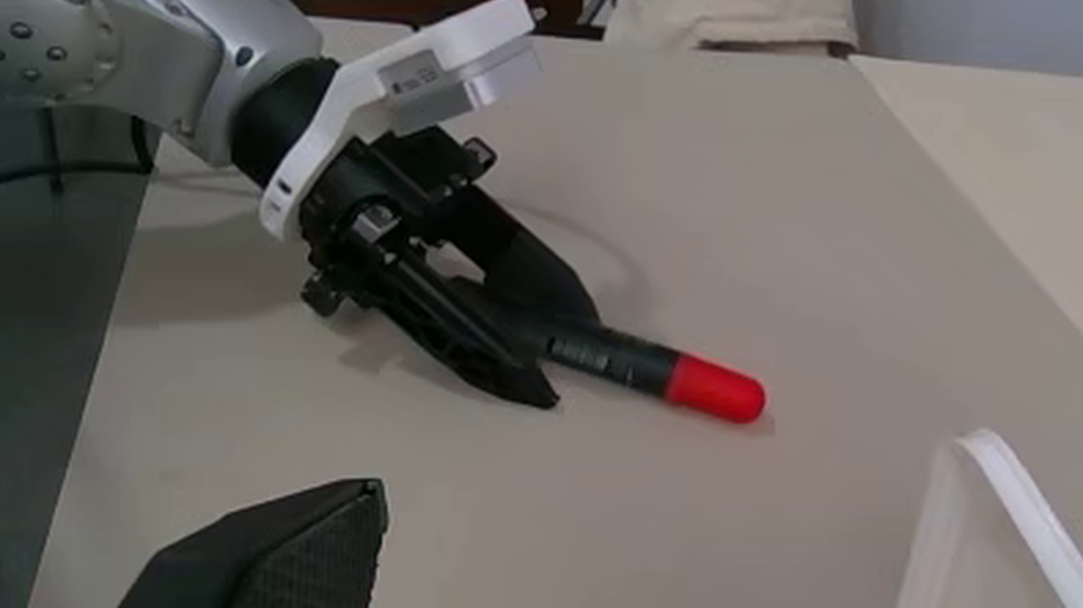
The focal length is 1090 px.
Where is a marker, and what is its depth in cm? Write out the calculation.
Location: (617, 356)
Opposite edges: (498, 318), (764, 407)
Size in pixels = √((764 − 498)² + (407 − 318)²) = 280 px
Physical size ≈ 9.8 cm
Depth = focal length × physical size / size in pixels = 1090 × 9.8 / 280 = 38.1 cm
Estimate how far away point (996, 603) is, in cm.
23.3
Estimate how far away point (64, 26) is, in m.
0.325
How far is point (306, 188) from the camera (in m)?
0.351
